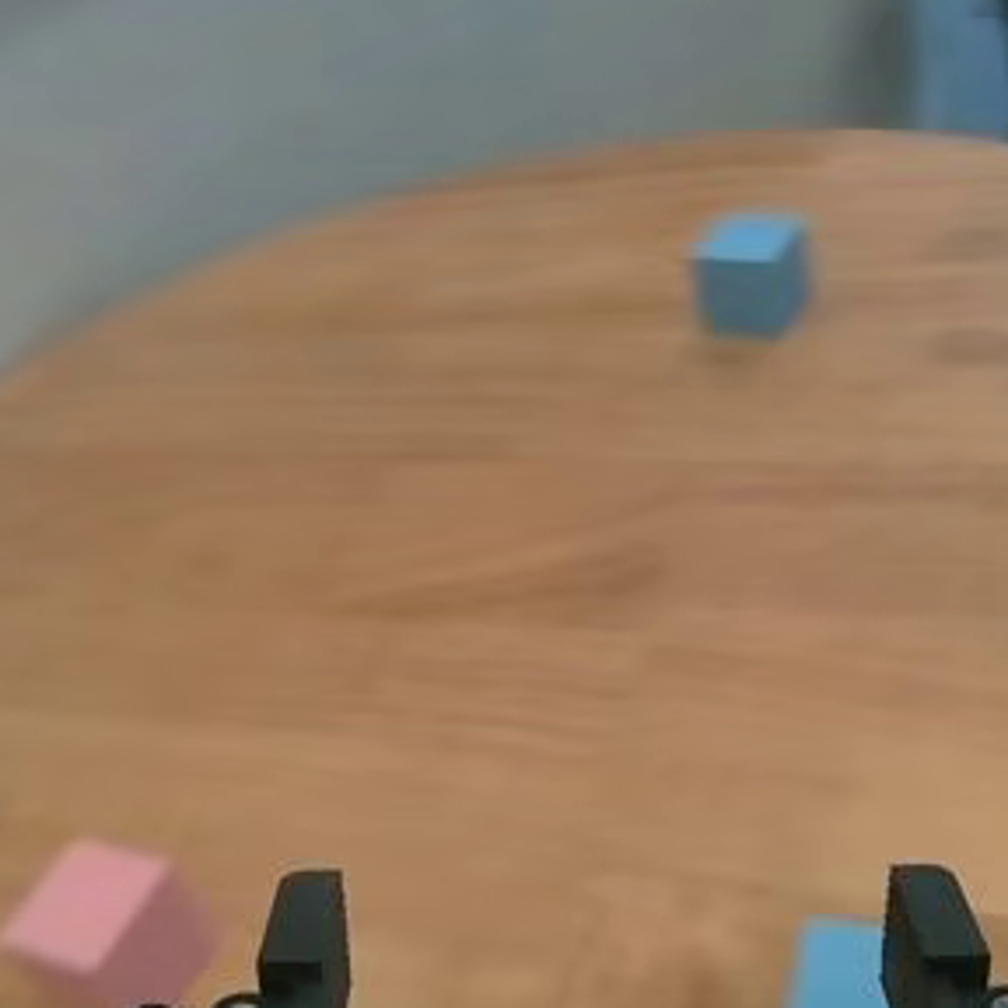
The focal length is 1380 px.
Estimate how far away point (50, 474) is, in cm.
52.0
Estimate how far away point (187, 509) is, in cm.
47.8
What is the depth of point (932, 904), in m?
0.165
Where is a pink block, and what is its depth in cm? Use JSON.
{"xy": [113, 925], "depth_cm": 30.0}
